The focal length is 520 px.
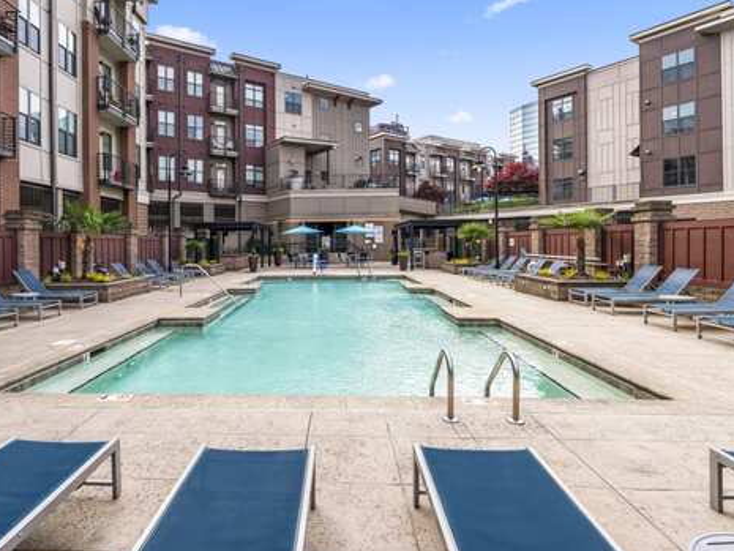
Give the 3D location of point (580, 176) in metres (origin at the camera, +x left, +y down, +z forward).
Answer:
(-15.41, -7.29, 39.48)

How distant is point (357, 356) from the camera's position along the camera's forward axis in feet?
31.4

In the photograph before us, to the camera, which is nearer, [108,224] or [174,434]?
[174,434]

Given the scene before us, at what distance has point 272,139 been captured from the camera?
43.8 m

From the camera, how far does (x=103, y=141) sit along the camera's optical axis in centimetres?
2424

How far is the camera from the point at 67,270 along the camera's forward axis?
15790 mm

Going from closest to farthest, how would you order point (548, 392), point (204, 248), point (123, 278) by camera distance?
point (548, 392) < point (123, 278) < point (204, 248)

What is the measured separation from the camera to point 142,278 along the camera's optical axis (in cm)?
1743

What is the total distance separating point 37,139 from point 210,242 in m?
15.8

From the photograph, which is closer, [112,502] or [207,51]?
[112,502]

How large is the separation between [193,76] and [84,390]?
3830 cm

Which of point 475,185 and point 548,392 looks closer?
point 548,392

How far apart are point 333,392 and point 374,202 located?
112ft

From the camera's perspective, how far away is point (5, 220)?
45.1 ft

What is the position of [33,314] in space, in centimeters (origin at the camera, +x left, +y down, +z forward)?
(802, 95, 1191)

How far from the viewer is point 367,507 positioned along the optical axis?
134 inches

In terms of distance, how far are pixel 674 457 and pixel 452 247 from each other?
1294 inches

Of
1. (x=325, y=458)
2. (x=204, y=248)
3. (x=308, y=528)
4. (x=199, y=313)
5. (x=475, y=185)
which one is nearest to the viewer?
(x=308, y=528)

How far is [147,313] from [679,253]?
13.5 meters

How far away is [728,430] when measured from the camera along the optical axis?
196 inches

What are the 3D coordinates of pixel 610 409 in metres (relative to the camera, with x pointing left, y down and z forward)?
(-2.42, 1.34, 5.51)

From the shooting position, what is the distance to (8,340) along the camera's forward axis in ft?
28.4

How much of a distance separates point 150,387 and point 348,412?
3.61 metres
